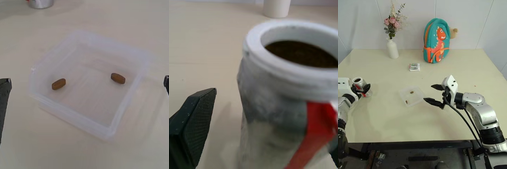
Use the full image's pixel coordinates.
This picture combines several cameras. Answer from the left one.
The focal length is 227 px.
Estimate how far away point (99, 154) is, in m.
0.206
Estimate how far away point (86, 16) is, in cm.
39.7
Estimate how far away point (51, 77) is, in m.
0.282
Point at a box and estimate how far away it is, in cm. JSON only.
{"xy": [80, 122], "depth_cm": 22.4}
